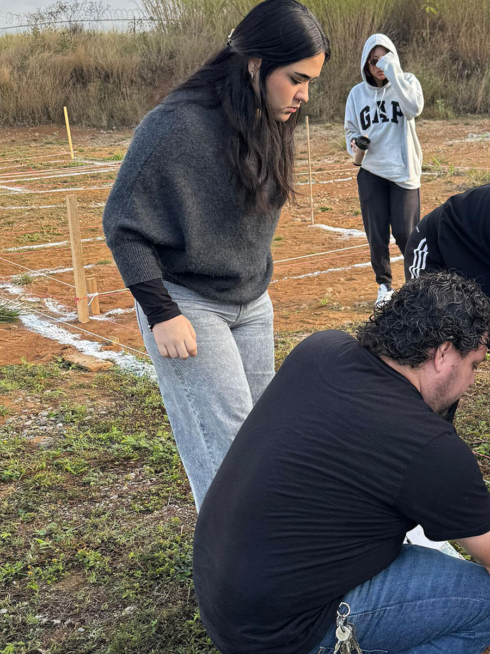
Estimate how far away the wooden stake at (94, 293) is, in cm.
614.8
